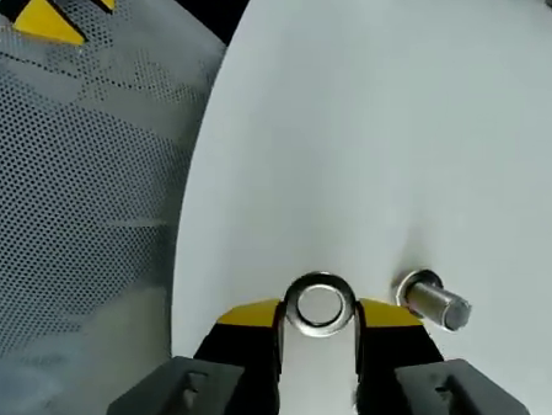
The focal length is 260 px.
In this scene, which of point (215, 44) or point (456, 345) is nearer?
point (456, 345)

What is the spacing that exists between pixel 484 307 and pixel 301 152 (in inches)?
7.86

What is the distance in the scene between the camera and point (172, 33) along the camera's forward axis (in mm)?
169

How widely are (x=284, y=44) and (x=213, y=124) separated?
0.097m

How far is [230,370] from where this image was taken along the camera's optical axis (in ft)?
0.191

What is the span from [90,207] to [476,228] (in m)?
0.304

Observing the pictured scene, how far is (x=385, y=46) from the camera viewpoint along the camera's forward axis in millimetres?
187

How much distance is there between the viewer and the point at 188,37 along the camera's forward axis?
18.1 centimetres

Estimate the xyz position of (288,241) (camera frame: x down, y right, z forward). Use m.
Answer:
(0.024, 0.008, 0.183)

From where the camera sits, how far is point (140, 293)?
0.207 m

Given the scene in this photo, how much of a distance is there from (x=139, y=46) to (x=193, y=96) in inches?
2.86

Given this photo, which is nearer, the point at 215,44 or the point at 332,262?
the point at 332,262

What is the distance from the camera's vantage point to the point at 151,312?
21.0cm

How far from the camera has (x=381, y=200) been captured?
0.175m

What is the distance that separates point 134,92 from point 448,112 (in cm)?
25.8

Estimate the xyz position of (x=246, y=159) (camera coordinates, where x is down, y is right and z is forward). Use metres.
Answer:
(-0.036, -0.023, 0.194)

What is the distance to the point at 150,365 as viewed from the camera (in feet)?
0.654

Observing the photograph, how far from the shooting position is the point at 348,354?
0.550ft

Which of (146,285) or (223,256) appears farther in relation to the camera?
(146,285)

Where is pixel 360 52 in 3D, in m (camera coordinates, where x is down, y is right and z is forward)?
(-0.136, 0.071, 0.189)

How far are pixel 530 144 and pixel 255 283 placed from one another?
0.283 m
